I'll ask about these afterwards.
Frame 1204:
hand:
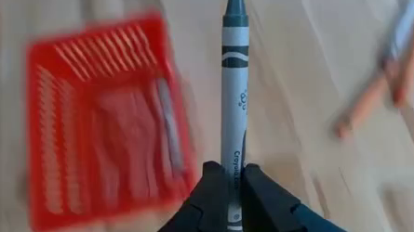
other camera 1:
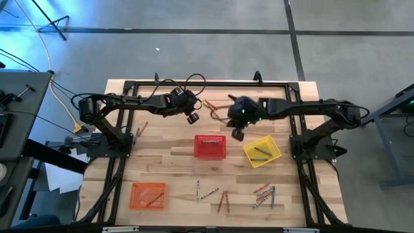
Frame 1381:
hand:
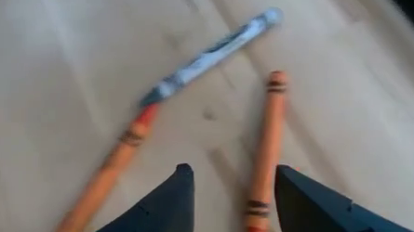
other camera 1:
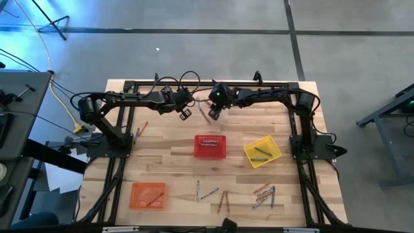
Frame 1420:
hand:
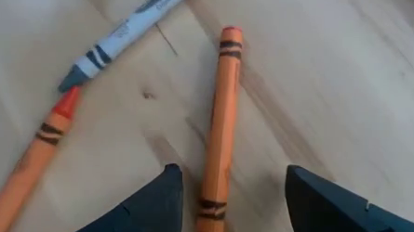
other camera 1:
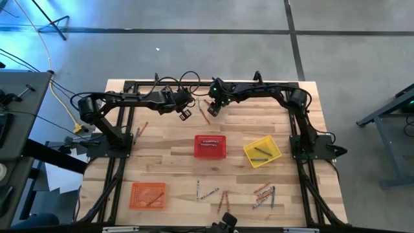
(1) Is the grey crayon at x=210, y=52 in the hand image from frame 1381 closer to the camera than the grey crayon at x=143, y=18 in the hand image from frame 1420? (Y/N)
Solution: N
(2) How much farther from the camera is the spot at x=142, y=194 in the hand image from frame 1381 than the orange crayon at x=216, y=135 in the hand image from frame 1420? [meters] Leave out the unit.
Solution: 0.030
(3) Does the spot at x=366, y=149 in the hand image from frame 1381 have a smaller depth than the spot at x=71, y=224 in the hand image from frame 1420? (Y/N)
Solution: N
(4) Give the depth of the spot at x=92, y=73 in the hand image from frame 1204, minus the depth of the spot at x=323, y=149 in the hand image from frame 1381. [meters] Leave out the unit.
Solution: 0.132
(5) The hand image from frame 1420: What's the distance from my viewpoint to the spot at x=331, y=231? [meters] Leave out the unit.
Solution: 0.072
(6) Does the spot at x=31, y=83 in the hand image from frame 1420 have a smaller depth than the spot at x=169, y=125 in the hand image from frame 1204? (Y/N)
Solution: Y
